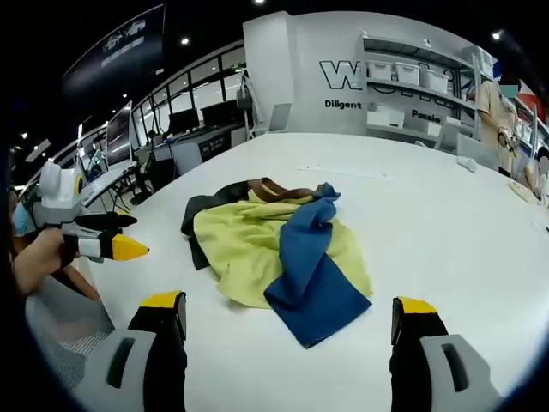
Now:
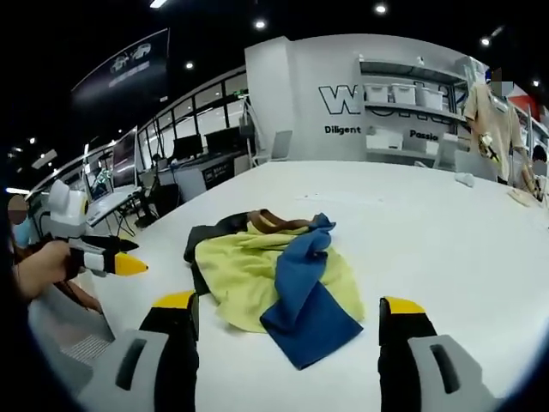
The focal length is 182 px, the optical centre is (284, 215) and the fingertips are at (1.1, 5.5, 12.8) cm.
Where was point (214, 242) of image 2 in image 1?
[213, 212]
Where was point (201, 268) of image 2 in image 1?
[199, 240]
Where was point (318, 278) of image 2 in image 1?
[325, 250]
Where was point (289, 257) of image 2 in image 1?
[293, 227]
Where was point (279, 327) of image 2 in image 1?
[284, 302]
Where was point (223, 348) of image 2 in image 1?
[225, 326]
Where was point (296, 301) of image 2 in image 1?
[302, 274]
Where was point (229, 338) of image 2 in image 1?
[231, 315]
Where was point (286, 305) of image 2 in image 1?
[292, 279]
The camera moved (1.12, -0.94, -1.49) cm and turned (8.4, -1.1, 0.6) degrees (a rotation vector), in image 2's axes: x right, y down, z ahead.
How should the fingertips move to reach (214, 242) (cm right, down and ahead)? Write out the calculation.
Same point in image 1: (213, 212)
Lens distortion: small
With the camera's turn undone = (213, 212) rotated by (-8.4, 1.1, -0.6) degrees = (217, 239)
Disparity in x = 217 - 214 = 3 px, too small to triangulate
Depth by eye ~ 30.1 cm
Right of the camera ~ -12.4 cm
Down from the camera ~ 4.8 cm
Offset = (right, down, depth) - fingertips = (-12.4, 4.8, 30.1) - (1.1, 5.5, 12.8) = (-13.5, -0.7, 17.3) cm
Between the fingers? no
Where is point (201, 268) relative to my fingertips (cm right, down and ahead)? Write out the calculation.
Same point in image 1: (199, 240)
Lens distortion: small
With the camera's turn undone = (199, 240) rotated by (-8.4, 1.1, -0.6) degrees = (201, 269)
Disparity in y = 269 - 268 = 1 px, too small to triangulate
Depth by eye ~ 26.2 cm
Right of the camera ~ -13.4 cm
Down from the camera ~ 8.6 cm
Offset = (right, down, depth) - fingertips = (-13.4, 8.6, 26.2) - (1.1, 5.5, 12.8) = (-14.5, 3.1, 13.4) cm
Between the fingers? no
